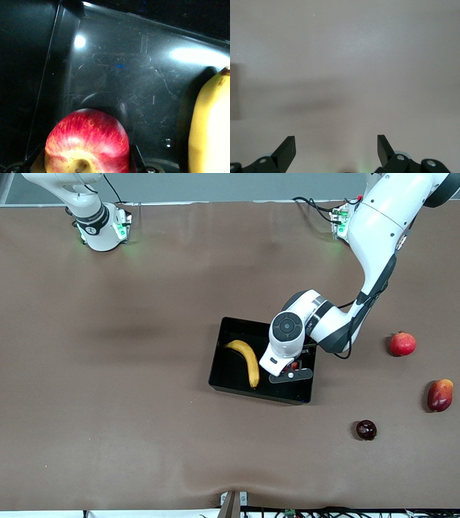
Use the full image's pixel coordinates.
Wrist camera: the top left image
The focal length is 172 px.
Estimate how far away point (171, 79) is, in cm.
16.8
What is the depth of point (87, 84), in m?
0.183
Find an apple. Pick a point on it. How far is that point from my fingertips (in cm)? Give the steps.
Where the fingertips would meet: pixel (87, 157), depth ≈ 16.4 cm
Apple: pixel (87, 154), depth ≈ 12.3 cm
Ahead = object depth - fingertip depth = 12.3 - 16.4 = -4.1 cm
Right of the fingertips ≈ 0.2 cm
Down from the fingertips ≈ -1.8 cm
Distance = √(ahead² + right² + down²) = √((-4.1)² + 0.2² + (-1.8)²) = 4.5 cm
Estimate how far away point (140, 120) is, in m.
0.180
